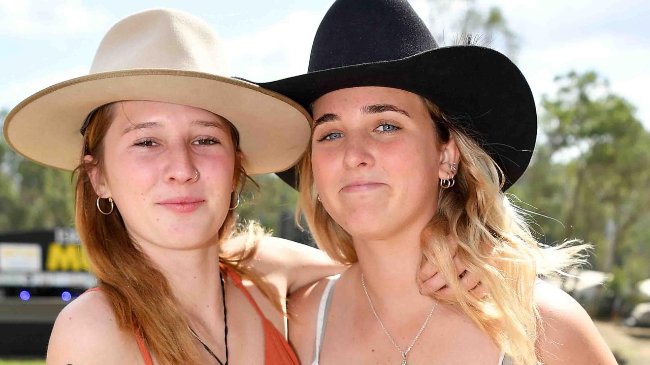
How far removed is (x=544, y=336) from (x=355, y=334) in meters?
0.78

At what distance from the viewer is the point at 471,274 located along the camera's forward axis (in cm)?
240

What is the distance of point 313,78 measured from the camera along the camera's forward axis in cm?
229

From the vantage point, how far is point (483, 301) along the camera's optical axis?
2.34m

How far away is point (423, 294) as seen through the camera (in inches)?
98.9

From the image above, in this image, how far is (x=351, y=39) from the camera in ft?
7.78

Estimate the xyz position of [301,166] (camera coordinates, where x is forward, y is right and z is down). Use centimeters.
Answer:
(312, -12, -9)

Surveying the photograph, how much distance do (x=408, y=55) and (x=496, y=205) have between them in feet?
2.45

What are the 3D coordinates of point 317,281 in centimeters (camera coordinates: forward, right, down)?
(300, -4, 50)

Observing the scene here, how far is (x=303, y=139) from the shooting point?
2803 mm

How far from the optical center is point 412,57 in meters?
2.15

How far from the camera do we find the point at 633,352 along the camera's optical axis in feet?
46.6

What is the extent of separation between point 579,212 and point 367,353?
23.0 m

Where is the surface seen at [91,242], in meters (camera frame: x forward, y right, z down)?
(2.31, -0.91, 0.23)

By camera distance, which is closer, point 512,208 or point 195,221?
point 195,221

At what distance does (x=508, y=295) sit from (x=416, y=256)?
43 cm

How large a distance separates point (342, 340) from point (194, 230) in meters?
0.83

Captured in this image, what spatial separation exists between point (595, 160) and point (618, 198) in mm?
1890

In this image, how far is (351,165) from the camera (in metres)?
2.32
